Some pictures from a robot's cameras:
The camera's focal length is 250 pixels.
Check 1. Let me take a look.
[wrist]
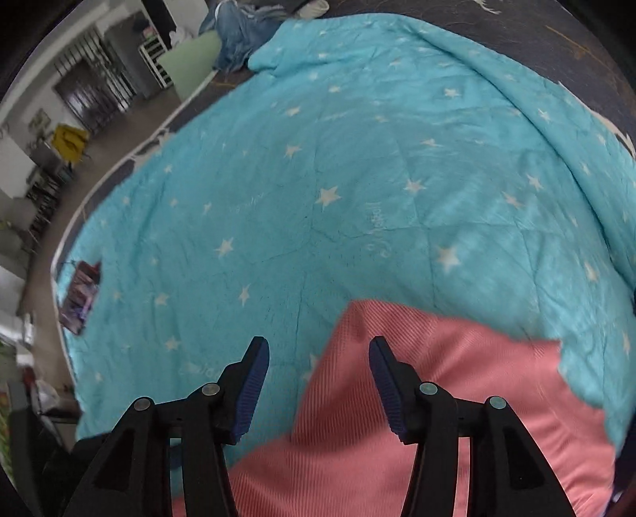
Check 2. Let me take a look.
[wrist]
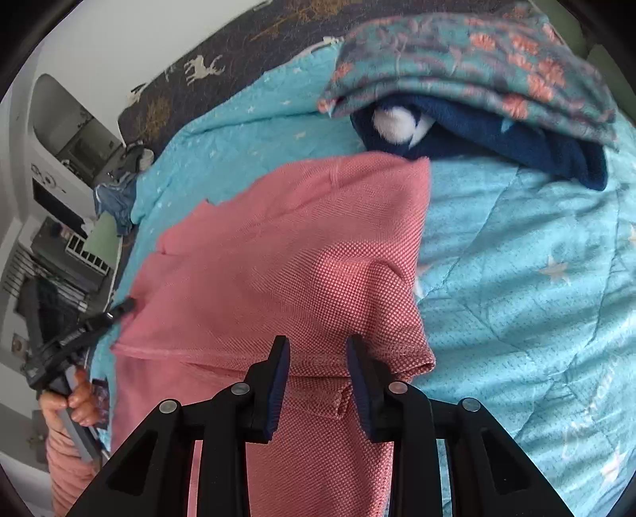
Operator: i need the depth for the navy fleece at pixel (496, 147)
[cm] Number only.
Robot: 11.1
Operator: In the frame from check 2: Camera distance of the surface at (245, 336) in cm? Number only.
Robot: 14.5
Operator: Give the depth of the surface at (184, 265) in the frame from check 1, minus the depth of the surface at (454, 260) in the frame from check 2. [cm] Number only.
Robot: 17.4
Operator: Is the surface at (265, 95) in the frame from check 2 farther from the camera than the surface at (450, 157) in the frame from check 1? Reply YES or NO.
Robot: YES
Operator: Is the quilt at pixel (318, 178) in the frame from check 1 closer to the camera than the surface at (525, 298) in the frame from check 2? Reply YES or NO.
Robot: NO
